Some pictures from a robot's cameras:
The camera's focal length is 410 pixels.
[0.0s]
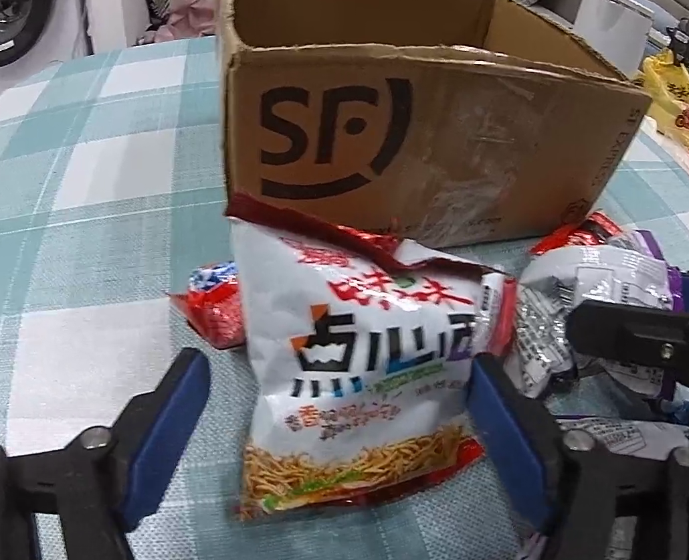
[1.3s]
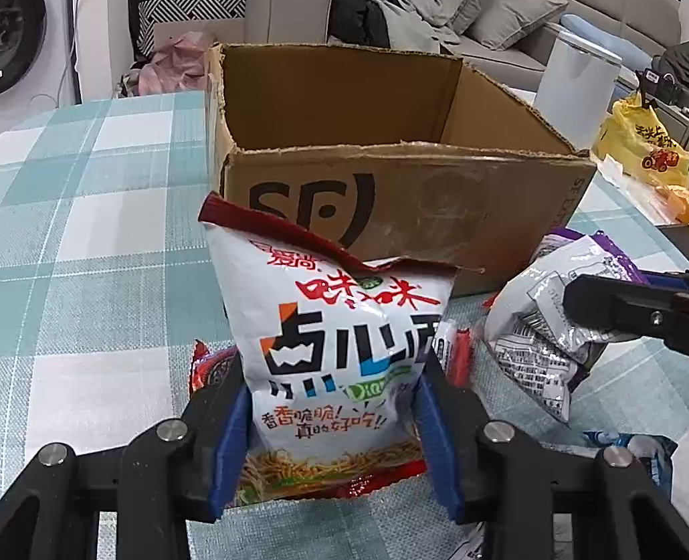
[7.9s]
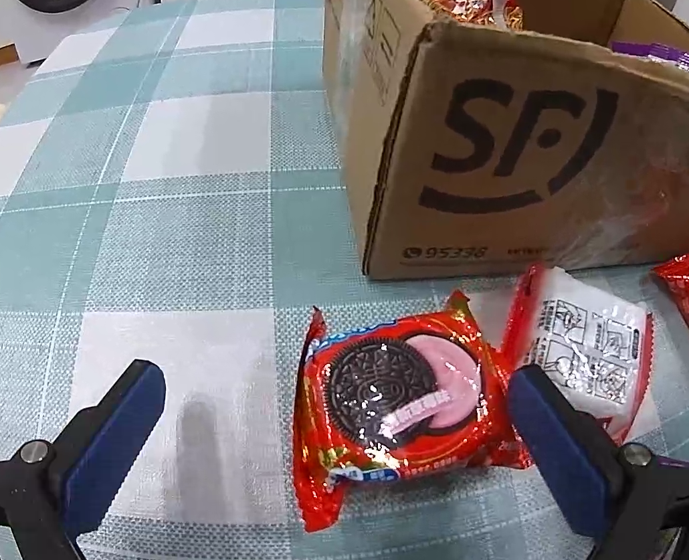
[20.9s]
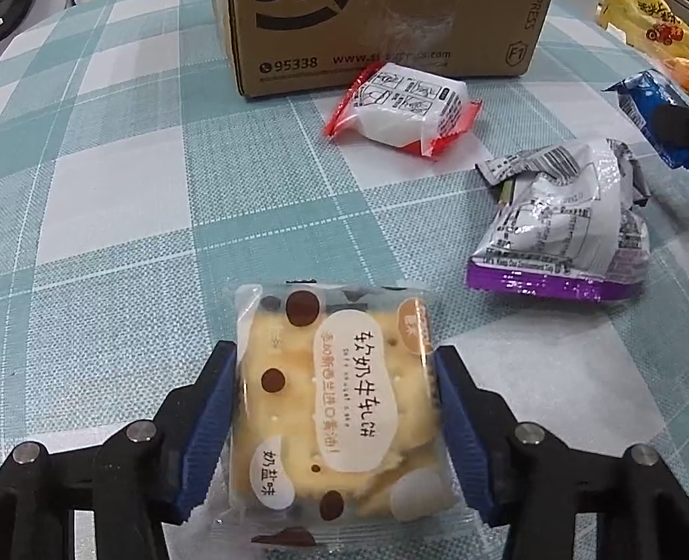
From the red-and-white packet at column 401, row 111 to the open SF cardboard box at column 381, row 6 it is 82 millimeters.
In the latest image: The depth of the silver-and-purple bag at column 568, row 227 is 151 millimeters.
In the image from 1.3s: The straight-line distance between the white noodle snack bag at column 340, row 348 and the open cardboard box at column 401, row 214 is 138 millimeters.
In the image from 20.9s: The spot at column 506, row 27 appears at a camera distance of 261 millimeters.
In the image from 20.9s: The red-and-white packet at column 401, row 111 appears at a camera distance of 218 millimeters.
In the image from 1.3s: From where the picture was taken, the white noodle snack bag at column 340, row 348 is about 104 millimeters away.
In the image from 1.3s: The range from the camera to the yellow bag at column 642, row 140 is 844 millimeters.
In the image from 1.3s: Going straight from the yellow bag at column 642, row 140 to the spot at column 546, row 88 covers 336 millimeters.
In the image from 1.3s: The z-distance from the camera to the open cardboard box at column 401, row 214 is 227 millimeters.
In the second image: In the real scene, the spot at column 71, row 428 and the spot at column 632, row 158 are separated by 1182 millimeters, point to point.
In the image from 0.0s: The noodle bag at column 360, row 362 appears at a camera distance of 119 millimeters.
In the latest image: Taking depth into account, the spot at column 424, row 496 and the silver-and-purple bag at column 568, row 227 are 117 millimeters apart.
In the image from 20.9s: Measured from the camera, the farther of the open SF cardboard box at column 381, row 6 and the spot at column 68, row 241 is the open SF cardboard box at column 381, row 6.
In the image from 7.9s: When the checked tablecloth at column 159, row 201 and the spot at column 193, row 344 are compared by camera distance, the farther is the checked tablecloth at column 159, row 201.
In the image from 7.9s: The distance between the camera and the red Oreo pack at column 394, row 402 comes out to 120 millimeters.
